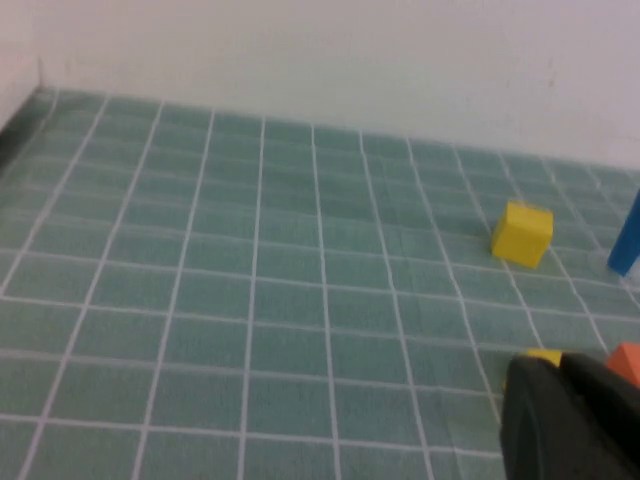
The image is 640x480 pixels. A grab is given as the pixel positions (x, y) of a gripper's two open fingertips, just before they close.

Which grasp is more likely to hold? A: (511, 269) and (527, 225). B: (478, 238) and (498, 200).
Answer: A

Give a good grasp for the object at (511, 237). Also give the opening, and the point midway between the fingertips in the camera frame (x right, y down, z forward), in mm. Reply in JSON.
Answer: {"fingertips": [[479, 233], [552, 256]], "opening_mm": 59, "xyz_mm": [156, -1, 492]}

